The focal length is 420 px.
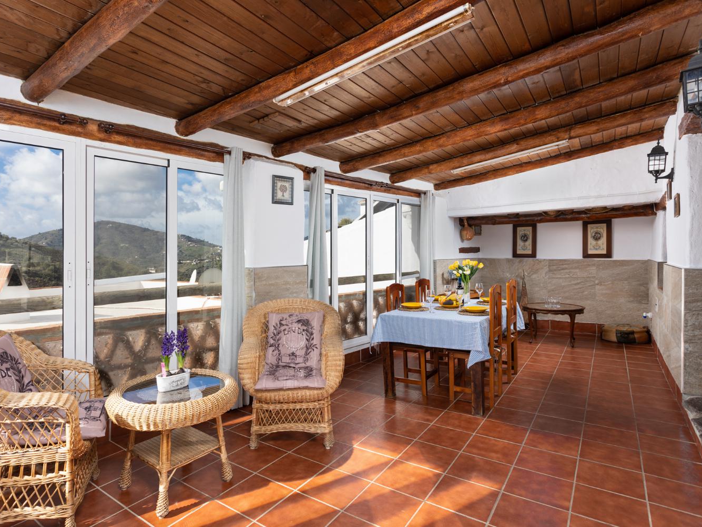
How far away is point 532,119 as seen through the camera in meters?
3.77

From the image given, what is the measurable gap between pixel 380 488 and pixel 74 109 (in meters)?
3.19

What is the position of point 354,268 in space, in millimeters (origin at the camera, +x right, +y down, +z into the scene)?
(44, 63, 5470)

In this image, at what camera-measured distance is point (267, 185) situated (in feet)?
13.3

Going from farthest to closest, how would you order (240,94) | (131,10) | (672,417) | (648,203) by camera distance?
(648,203) > (672,417) > (240,94) > (131,10)

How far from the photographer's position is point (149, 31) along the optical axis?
215 centimetres

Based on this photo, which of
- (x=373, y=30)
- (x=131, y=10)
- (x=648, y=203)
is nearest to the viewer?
(x=131, y=10)

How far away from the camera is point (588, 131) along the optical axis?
14.7 ft

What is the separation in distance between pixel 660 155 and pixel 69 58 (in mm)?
4662

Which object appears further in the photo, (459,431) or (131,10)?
(459,431)

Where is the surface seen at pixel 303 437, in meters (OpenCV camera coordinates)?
(-0.37, 1.34, 3.18)

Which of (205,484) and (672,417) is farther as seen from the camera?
(672,417)

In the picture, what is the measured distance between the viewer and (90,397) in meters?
2.65

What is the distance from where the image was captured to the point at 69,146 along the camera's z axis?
9.25ft

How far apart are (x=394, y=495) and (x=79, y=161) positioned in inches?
119

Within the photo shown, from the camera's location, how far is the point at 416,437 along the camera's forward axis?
315cm

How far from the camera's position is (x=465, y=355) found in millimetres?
3698

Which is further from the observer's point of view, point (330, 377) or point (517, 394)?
point (517, 394)

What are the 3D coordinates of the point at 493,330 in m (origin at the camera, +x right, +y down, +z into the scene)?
(1.25, 0.59, 3.71)

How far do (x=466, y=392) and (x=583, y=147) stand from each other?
3790 millimetres

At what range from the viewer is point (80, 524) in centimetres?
210

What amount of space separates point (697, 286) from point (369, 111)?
2.89 meters

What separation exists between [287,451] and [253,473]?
0.36 m
